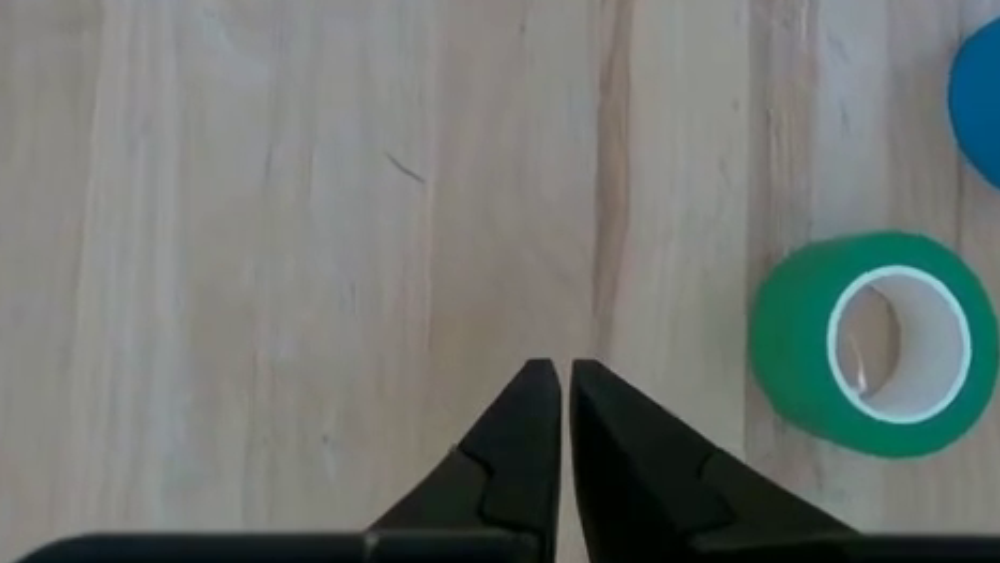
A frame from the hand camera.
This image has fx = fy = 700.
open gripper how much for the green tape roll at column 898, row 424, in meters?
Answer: roughly 0.066 m
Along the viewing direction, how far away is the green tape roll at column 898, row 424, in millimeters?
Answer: 184 mm or so.
